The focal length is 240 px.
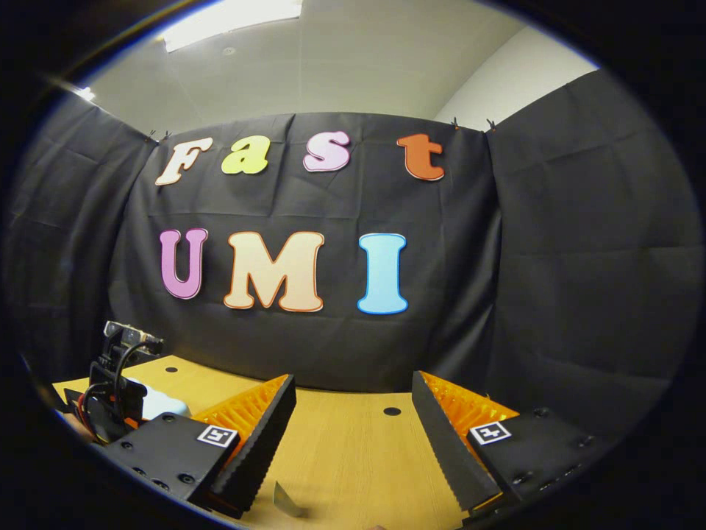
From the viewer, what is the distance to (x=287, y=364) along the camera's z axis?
30.39 inches

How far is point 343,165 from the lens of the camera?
0.875m

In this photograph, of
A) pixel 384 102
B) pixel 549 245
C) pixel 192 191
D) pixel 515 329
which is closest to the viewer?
pixel 549 245

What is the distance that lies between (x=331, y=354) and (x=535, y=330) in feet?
2.445

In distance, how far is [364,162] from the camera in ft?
2.881

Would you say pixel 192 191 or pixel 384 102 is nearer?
pixel 192 191

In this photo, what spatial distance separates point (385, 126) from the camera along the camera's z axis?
0.906 meters

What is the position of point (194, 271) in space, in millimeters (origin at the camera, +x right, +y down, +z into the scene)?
(-612, 23, 762)

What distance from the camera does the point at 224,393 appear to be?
0.614 m

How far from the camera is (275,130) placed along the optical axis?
2.944ft

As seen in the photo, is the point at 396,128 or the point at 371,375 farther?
the point at 396,128

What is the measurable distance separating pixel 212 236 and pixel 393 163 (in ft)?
2.610

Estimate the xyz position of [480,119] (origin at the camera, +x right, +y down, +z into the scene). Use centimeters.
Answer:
(96.3, -126.5, 126.6)

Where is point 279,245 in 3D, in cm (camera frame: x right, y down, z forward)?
(-26.6, -8.0, 81.8)

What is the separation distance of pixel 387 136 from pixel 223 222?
0.807 meters

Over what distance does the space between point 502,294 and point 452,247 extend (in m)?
0.308

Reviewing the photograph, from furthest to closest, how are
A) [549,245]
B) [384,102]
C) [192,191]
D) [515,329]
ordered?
[384,102]
[192,191]
[515,329]
[549,245]

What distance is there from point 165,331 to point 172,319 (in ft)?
0.291

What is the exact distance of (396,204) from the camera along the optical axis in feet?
2.824

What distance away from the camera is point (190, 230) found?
799mm

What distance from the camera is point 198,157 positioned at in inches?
33.79

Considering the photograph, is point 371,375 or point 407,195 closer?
point 371,375

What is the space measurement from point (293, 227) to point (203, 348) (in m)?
0.668
